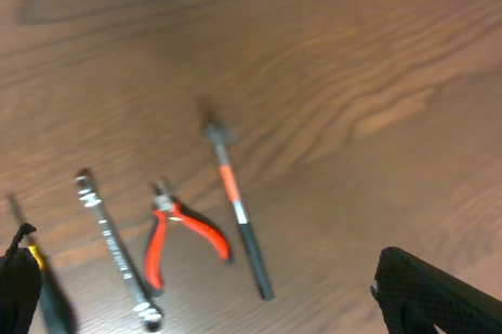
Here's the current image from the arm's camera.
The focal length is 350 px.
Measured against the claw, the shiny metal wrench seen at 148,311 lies left.
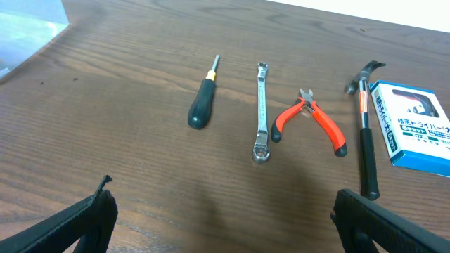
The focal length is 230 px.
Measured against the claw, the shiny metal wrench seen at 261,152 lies right.
